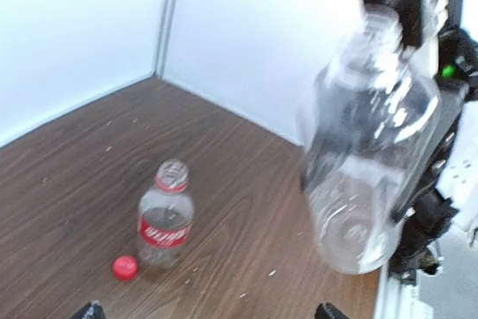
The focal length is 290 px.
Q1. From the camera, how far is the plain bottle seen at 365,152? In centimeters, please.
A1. 10

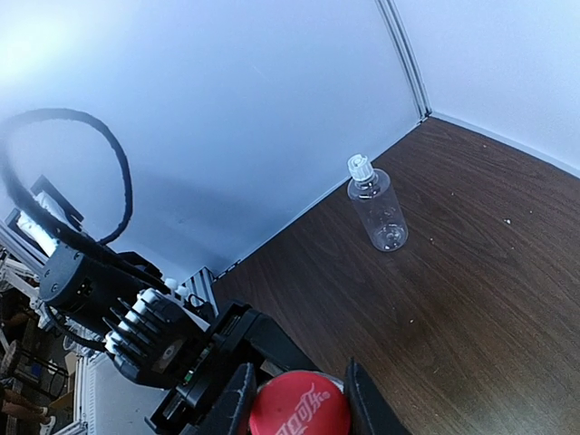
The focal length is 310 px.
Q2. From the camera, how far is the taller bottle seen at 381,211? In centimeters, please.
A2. 46

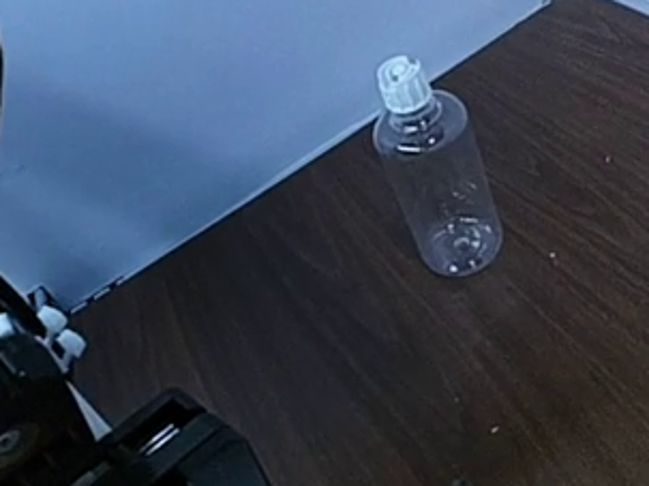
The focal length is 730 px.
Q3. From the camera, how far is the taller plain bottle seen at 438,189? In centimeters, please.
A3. 50

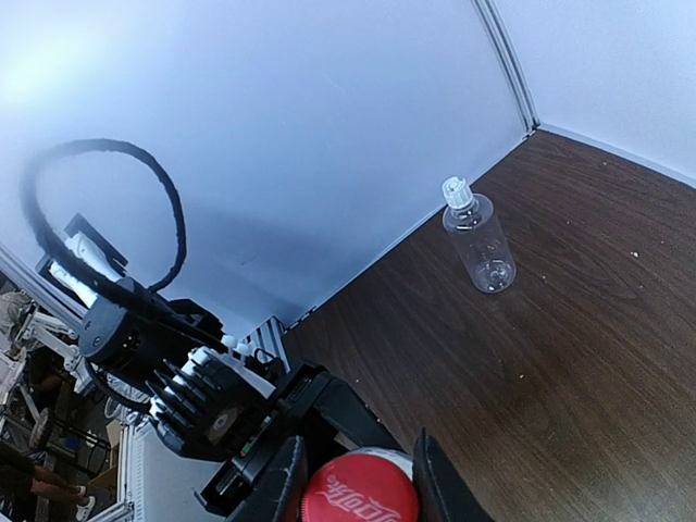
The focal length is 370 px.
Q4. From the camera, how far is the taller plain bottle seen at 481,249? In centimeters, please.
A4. 45

